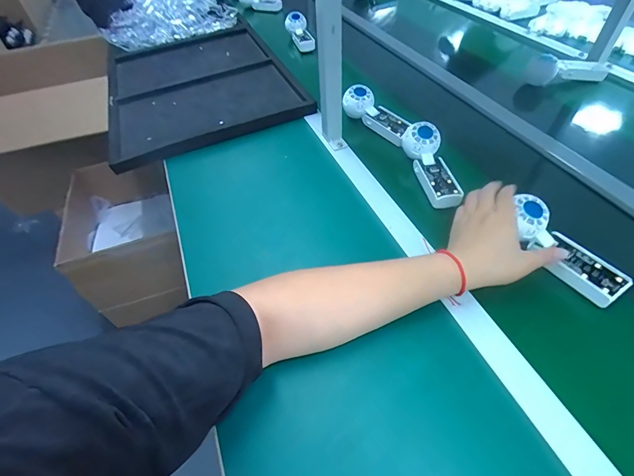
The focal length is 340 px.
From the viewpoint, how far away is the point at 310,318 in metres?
0.362

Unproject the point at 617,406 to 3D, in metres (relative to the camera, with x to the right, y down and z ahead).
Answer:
(0.446, 0.250, 0.507)

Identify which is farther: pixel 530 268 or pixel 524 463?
pixel 530 268

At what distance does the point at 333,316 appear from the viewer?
0.368m

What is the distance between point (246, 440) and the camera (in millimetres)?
365

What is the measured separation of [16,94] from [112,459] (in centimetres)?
126.6

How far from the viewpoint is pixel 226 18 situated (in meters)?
1.135

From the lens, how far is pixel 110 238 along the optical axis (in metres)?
1.009

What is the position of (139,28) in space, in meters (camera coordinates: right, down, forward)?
(-0.559, -0.660, 1.075)

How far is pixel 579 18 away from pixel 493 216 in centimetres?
93.3

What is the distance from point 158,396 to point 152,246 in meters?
0.656

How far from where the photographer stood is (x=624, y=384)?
20.06 inches

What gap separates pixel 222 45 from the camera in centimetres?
102.0

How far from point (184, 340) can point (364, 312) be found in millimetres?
190

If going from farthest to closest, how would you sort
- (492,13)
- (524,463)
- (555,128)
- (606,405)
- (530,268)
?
(492,13) → (555,128) → (606,405) → (530,268) → (524,463)

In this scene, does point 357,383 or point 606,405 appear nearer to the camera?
point 357,383

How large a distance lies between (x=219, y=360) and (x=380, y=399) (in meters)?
0.191

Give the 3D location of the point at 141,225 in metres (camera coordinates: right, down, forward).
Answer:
(-0.539, -0.040, 1.045)

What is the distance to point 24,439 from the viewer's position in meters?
0.167

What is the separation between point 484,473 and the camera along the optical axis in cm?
33.2

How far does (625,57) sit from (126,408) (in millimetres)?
1209

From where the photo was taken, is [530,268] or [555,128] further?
[555,128]

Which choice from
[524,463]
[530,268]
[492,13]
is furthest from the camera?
[492,13]
